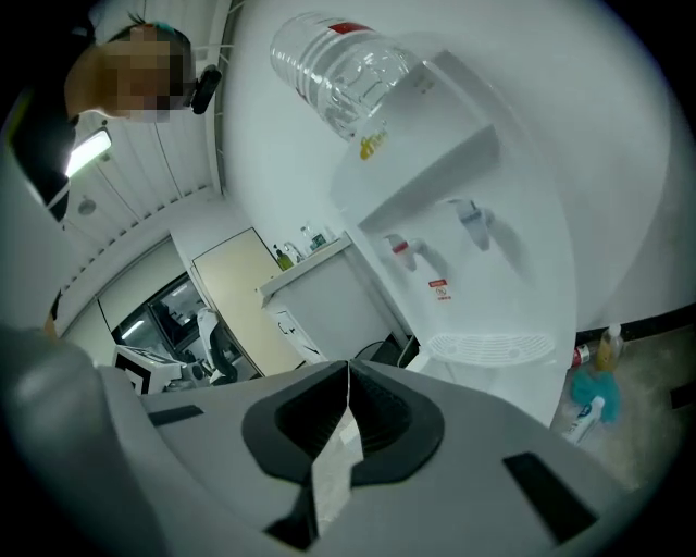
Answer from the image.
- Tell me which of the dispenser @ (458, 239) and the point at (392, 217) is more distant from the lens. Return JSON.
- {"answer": "point at (392, 217)"}
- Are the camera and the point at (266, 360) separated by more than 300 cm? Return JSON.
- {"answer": false}
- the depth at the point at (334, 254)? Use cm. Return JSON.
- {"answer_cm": 80.4}
